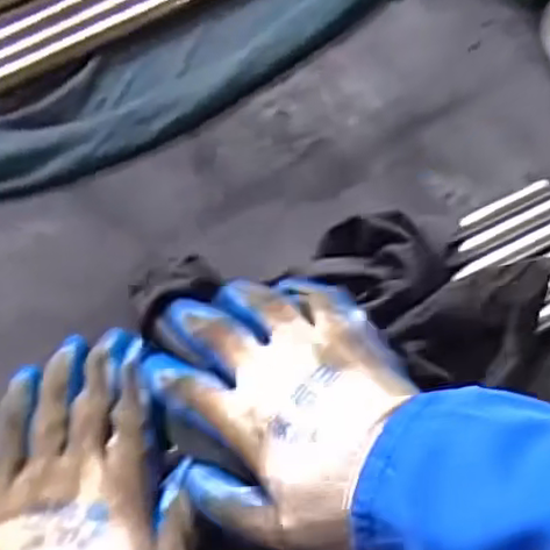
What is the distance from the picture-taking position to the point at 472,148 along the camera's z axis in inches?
18.49

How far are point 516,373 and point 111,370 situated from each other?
0.214 m

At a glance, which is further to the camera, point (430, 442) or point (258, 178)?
point (258, 178)

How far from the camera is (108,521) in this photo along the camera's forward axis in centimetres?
35.6

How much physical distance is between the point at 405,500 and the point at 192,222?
0.242 metres

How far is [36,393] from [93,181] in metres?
0.155

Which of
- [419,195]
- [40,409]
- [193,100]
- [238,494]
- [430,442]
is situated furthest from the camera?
[193,100]

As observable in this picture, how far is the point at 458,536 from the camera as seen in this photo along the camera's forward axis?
0.276m

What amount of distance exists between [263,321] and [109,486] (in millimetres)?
109

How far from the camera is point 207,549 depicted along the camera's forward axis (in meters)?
0.362

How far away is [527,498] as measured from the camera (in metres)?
0.270

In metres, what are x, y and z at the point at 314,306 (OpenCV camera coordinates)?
(0.020, 0.016, 0.374)

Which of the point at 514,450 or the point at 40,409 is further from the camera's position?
the point at 40,409

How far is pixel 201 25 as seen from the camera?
54.5 centimetres

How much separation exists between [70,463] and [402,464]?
6.84 inches

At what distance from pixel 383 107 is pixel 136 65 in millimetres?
165

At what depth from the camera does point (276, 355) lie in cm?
35.3

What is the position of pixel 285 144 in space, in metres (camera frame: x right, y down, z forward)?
(0.009, -0.079, 0.489)

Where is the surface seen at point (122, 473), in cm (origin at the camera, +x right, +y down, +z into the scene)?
(-7.4, 9.9, 37.4)

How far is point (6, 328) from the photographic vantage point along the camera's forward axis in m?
0.460

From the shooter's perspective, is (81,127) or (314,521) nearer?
(314,521)

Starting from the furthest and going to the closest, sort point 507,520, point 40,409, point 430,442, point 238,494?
point 40,409, point 238,494, point 430,442, point 507,520

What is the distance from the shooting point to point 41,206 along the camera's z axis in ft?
1.662
